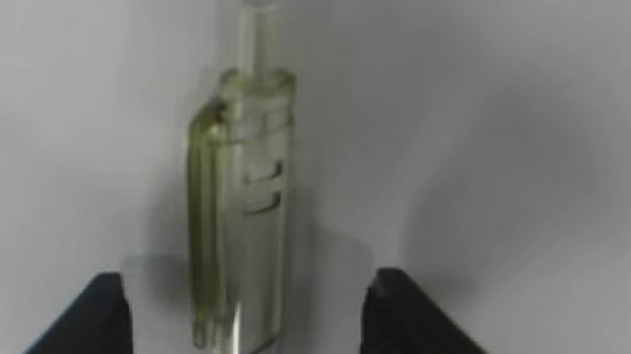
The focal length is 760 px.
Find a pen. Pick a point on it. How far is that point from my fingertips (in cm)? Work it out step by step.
Where the fingertips would meet: pixel (242, 293), depth: about 12.1 cm
Pen: pixel (247, 303), depth: about 11.5 cm
Ahead = object depth - fingertip depth = 11.5 - 12.1 = -0.6 cm
Right of the fingertips: about 0.1 cm
Down from the fingertips: about 0.0 cm
Total distance = sqrt(ahead^2 + right^2 + down^2) = sqrt((-0.6)^2 + 0.1^2 + 0.0^2) = 0.6 cm
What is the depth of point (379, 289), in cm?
10.5
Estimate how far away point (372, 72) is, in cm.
11.3
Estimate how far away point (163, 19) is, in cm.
11.1
